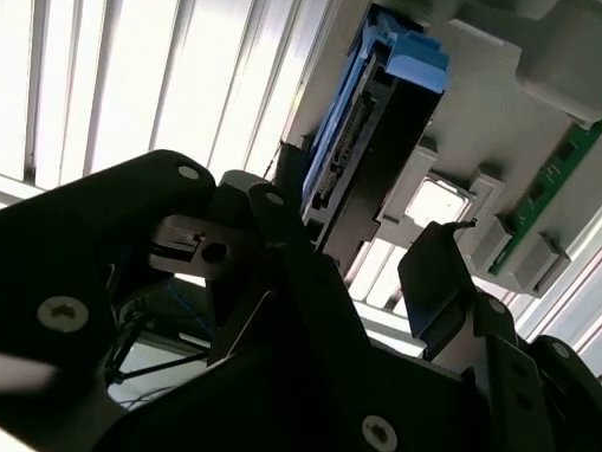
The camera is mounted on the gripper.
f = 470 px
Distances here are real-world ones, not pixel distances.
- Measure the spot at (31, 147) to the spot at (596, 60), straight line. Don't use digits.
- thirty-three centimetres
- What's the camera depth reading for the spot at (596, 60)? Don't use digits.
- thirteen centimetres
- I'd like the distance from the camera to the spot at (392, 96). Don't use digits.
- thirteen centimetres
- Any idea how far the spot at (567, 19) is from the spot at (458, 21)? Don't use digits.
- thirteen centimetres
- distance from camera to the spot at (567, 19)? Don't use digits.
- thirteen centimetres
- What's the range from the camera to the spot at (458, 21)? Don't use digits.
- twenty-five centimetres
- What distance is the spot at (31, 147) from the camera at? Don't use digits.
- thirty-three centimetres
